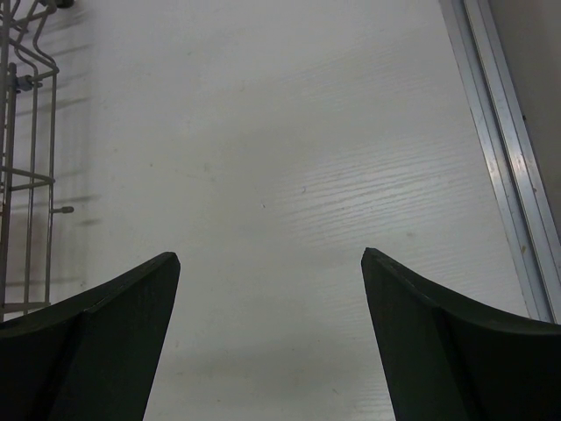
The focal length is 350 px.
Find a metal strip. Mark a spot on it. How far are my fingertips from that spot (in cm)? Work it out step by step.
Where the fingertips would meet: at (270, 257), depth ≈ 14.9 cm
Metal strip: at (530, 231), depth ≈ 26.5 cm
Forward = object depth − fingertip depth = 26.5 − 14.9 = 11.6 cm
Right of the fingertips ≈ 19.7 cm
Down from the fingertips ≈ -0.4 cm
Total distance = √(forward² + right² + down²) = √(11.6² + 19.7² + (-0.4)²) = 22.9 cm
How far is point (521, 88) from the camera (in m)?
0.279
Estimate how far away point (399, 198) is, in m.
0.274
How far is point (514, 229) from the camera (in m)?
0.266
